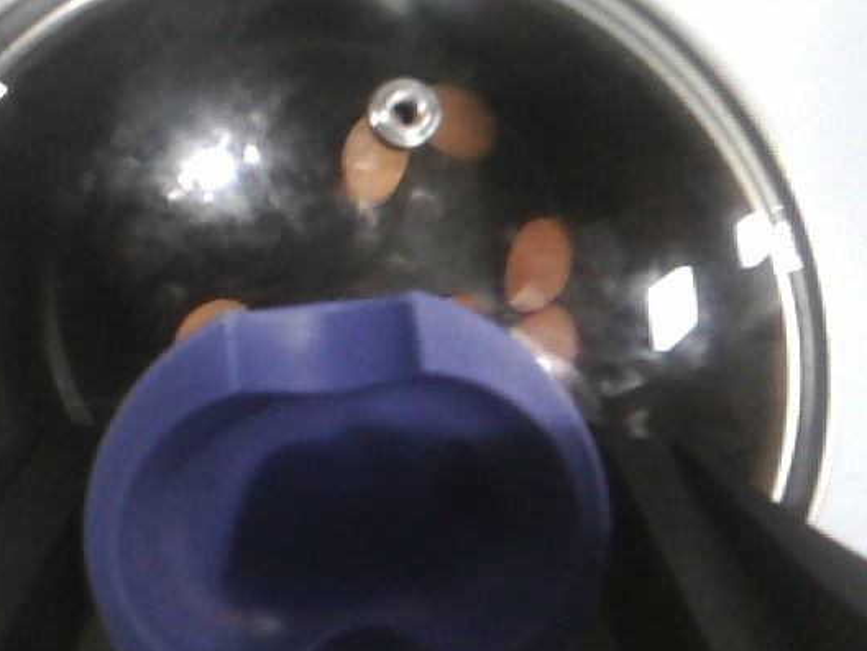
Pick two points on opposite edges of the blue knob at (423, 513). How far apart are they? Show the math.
Actual size ~ 5.7 cm
Endpoints: (86, 513), (608, 513)
Size in the image = 608 - 86 = 522 px
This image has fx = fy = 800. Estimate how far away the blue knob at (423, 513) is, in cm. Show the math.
Distance = focal length * actual size / size in the image = 800 * 5.7 / 522 = 8.7 cm
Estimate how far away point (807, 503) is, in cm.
14.3
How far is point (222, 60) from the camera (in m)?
0.18
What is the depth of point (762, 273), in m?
0.14
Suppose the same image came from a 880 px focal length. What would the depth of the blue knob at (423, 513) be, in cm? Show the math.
Distance = focal length * actual size / size in the image = 880 * 5.7 / 522 = 9.6 cm
